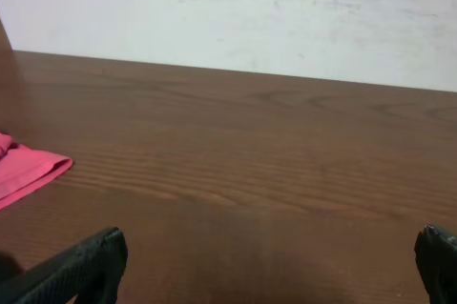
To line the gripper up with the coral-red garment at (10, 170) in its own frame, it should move 28.0 centimetres left and 10.8 centimetres down.
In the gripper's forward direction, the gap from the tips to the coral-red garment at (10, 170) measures 20.4 centimetres.
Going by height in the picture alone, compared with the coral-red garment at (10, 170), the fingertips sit lower.
